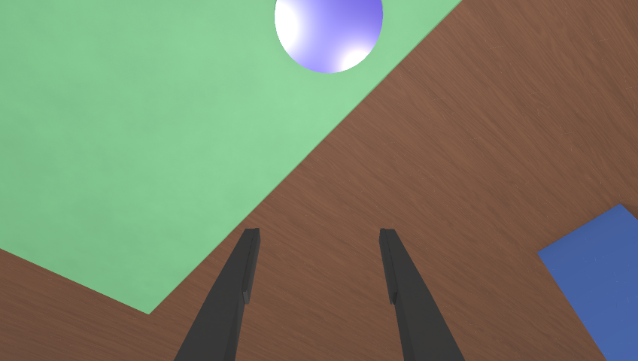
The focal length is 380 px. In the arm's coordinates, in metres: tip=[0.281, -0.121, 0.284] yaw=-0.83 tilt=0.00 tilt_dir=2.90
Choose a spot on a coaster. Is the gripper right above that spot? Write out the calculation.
Coaster: pixel (328, 31)
Going straight down, the gripper lands at: (320, 29)
Error right in the picture ~ 0.006 m
Error up in the picture ~ -0.002 m
Picture right, in the arm's axes = (cos(yaw), sin(yaw)) = (cos(-0.83), sin(-0.83)) = (0.675, -0.738)
Picture up, in the arm's axes = (-sin(yaw), cos(yaw)) = (0.738, 0.675)
Move = error right * picture right + error up * picture up = 0.006 * (0.675, -0.738) + (-0.002) * (0.738, 0.675) = (0.003, -0.006) m
Target = tip + move = (0.281, -0.121) + (0.003, -0.006) = (0.284, -0.127) m
Length of the move = sqrt(0.003**2 + (-0.006)**2) = 0.007 m
Lined up (within 0.02 m)? 0.007 < 0.02, so yes
